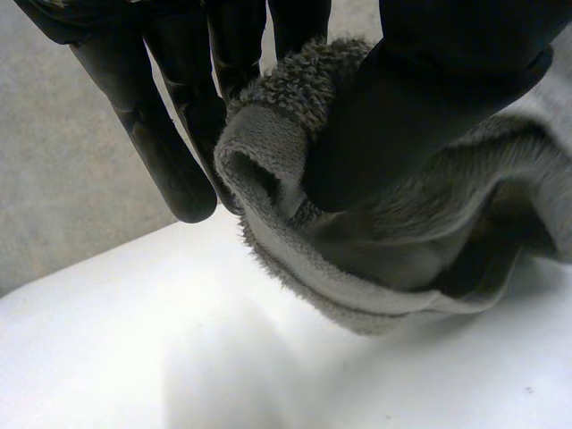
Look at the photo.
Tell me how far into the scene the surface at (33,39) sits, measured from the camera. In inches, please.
21.4 inches
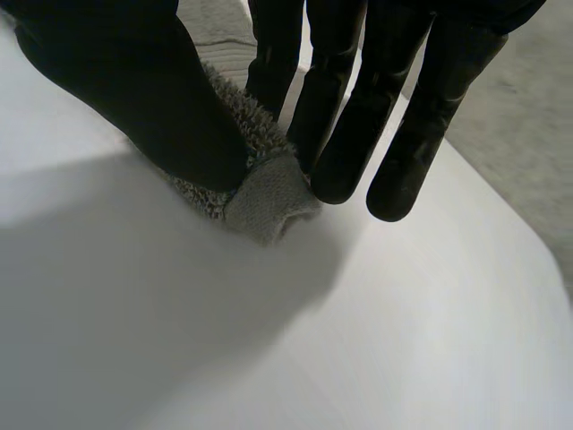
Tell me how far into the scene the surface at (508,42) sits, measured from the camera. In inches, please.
19.3 inches
